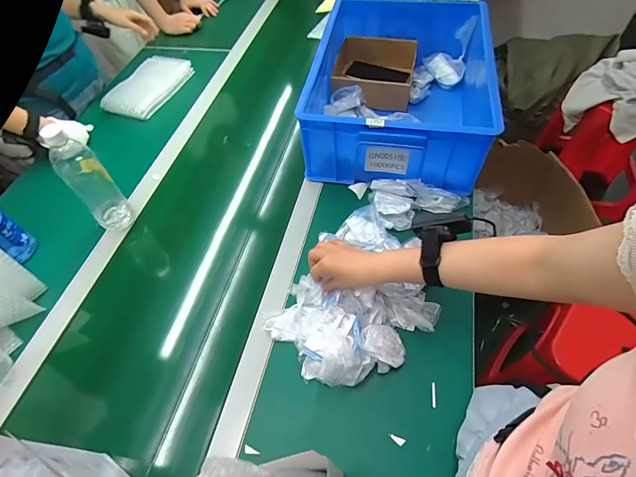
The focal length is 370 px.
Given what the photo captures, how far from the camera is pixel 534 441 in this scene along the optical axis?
303mm

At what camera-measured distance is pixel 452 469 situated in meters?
0.47

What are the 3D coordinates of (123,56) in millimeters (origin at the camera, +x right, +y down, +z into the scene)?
(-674, -634, 1293)

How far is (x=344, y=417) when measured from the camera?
51.0cm

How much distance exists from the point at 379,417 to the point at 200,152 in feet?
4.14

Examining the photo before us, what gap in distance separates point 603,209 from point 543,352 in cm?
76.5

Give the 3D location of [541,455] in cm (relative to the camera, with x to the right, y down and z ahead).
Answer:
(17.3, 16.8, 28.8)

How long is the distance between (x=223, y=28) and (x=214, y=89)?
1.392 ft

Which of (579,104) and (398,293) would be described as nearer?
(398,293)

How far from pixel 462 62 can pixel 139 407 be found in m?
1.15

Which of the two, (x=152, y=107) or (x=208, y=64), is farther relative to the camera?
(x=208, y=64)

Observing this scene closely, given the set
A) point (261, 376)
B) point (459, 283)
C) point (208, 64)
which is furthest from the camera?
point (208, 64)

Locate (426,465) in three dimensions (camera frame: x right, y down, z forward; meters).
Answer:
(0.137, 0.288, 0.474)

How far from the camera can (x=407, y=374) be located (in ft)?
1.78

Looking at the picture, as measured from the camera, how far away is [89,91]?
0.95 m

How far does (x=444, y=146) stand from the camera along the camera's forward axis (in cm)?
65.5

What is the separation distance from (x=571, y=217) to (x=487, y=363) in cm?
62.8

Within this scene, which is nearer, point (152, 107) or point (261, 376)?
point (261, 376)

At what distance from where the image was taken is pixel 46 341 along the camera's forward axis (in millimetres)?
615

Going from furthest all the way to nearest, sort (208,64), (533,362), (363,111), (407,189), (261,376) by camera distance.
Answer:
(208,64)
(533,362)
(363,111)
(407,189)
(261,376)

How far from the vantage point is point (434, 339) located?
57.1 centimetres

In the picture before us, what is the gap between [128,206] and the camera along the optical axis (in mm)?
730

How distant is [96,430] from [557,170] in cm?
154.7
